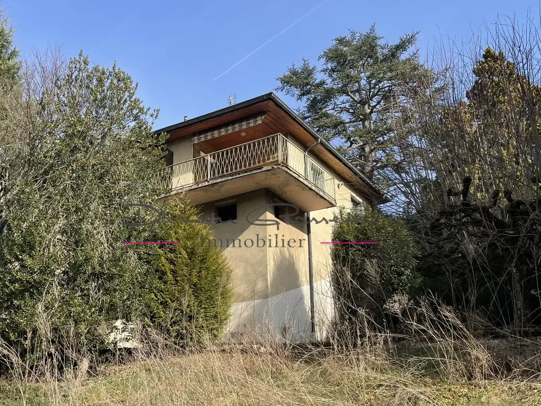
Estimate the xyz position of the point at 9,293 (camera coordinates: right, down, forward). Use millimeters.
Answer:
(-5431, 1889, 9320)

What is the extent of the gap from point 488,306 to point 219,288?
22.6ft

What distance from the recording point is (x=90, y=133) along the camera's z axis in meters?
11.4

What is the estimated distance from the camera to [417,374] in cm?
644

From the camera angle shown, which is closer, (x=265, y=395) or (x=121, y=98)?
(x=265, y=395)

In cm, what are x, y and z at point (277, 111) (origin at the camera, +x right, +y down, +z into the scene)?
(19, -280, 1447)

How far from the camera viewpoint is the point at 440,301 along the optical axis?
29.2 feet

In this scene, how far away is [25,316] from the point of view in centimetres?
904

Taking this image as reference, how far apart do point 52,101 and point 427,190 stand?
9.47 metres

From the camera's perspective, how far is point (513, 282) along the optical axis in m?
9.25

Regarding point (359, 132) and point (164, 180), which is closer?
point (164, 180)

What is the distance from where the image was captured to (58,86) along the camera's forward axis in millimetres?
11912

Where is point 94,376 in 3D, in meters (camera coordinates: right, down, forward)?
(-3.57, 3.50, 9.07)

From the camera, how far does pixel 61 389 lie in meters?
7.22

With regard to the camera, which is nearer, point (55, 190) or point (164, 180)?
point (55, 190)

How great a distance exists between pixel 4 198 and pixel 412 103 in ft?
33.3

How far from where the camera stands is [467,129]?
9.59 meters

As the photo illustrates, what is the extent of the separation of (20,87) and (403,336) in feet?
40.4

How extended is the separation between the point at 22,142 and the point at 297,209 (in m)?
8.35

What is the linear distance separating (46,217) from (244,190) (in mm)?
6114

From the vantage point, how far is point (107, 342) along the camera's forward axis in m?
10.1

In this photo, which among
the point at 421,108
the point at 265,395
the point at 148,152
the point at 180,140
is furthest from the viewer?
the point at 180,140

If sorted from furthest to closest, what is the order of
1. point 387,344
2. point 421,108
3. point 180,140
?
1. point 180,140
2. point 421,108
3. point 387,344
